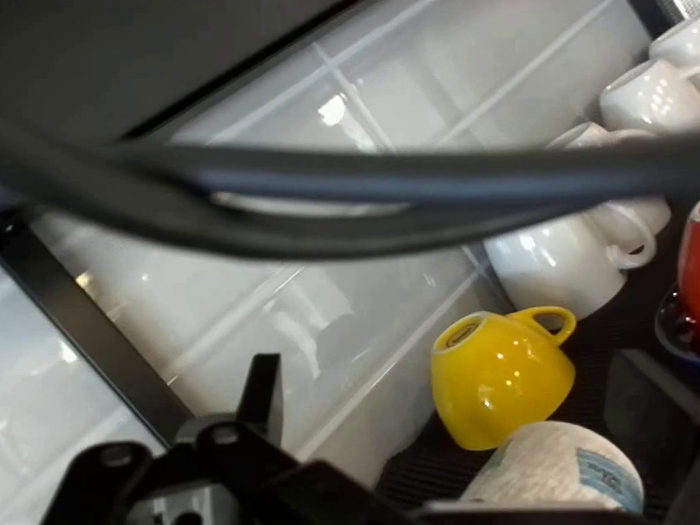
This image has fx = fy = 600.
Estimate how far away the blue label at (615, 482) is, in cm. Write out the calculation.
Real span: about 2.8 cm
Opposite edges: (576, 460), (641, 498)
Span in the image = sqrt((641 - 576)^2 + (498 - 460)^2) = 75 px
Distance from the camera = focal length * real span / span in the image = 600 * 2.8 / 75 = 22.4 cm
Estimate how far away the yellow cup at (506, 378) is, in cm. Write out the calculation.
Real span: about 8.8 cm
Opposite edges: (432, 385), (574, 372)
Span in the image = sqrt((574 - 432)^2 + (385 - 372)^2) = 143 px
Distance from the camera = focal length * real span / span in the image = 600 * 8.8 / 143 = 36.9 cm
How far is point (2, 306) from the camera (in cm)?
35.9
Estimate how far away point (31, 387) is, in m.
0.363
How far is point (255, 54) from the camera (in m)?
0.397
